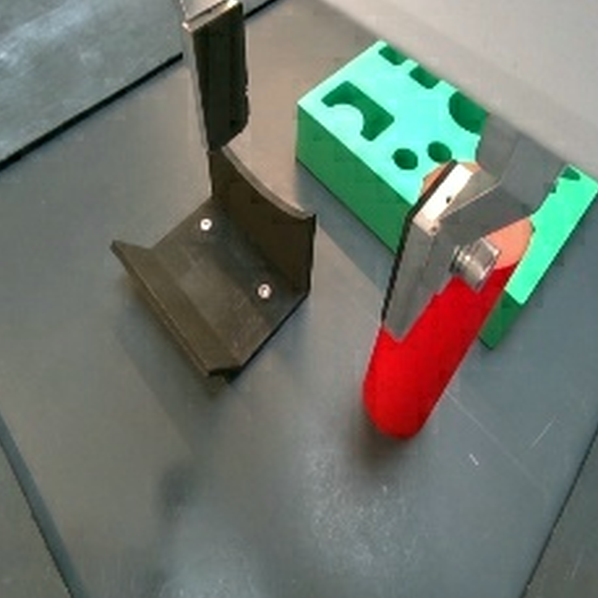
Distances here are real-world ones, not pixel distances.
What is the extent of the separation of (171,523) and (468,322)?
0.676 feet

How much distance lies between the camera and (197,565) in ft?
0.841

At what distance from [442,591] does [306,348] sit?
5.97 inches

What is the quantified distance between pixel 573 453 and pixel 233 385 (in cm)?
24.9

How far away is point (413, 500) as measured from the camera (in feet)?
0.919

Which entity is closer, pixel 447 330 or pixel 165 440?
pixel 447 330

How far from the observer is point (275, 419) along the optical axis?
0.300 m

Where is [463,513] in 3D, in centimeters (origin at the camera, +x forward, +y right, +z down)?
(27.8, 11.0, 10.8)

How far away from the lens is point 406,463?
291 mm

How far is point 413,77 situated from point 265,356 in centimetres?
27.0

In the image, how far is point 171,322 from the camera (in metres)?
0.288

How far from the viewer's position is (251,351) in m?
0.314

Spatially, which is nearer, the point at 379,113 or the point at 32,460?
the point at 32,460

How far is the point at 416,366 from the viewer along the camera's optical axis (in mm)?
231

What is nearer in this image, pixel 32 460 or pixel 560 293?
pixel 32 460

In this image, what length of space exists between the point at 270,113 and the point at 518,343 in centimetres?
30.0

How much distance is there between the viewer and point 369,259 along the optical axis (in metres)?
0.366

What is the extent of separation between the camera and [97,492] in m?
0.271

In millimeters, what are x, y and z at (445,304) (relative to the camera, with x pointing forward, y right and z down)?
(193, 68, 2)

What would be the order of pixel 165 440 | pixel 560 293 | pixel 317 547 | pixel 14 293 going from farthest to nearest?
pixel 560 293 → pixel 14 293 → pixel 165 440 → pixel 317 547

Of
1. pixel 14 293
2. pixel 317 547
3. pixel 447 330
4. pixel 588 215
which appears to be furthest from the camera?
pixel 588 215

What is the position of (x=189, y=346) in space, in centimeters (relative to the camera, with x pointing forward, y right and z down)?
(28.0, -7.6, 2.4)

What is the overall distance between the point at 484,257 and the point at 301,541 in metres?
0.191
